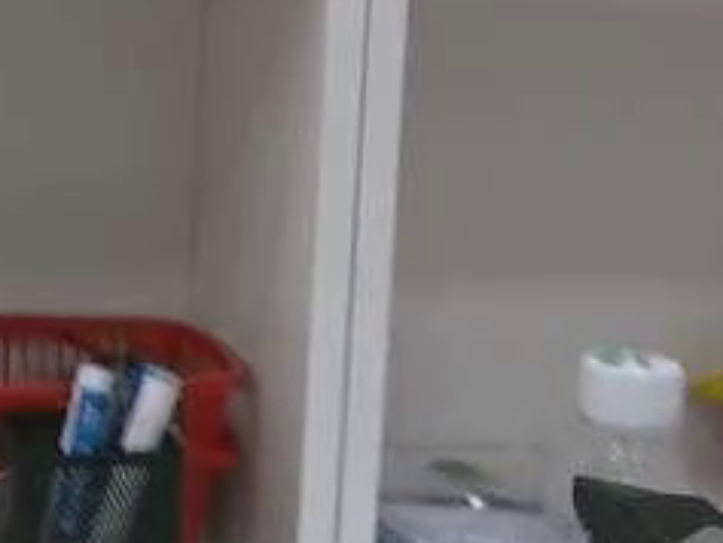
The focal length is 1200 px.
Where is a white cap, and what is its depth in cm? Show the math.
Pixel: (626, 385)
Endpoints: (581, 385), (684, 395)
Size in pixels = √((684 - 581)² + (395 - 385)²) = 103 px
True size ≈ 3.5 cm
Depth = focal length · true size / size in pixels = 1200 · 3.5 / 103 = 40.8 cm
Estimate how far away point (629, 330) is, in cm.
86.8
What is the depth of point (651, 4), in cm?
73.8
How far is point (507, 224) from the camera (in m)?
0.833
